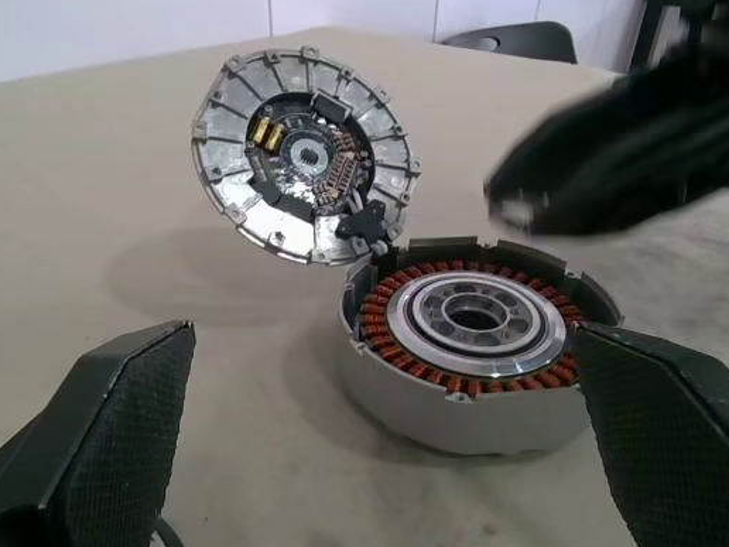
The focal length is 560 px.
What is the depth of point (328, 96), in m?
0.226
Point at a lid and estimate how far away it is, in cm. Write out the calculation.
Location: (305, 160)
Edge pixels: (205, 102), (404, 212)
Size in the image = √((404 - 205)² + (212 - 102)²) = 227 px
Real size ≈ 8.7 cm
Distance from the camera = focal length × real size / size in the image = 560 × 8.7 / 227 = 21.5 cm
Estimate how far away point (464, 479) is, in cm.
16.5
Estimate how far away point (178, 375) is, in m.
0.095
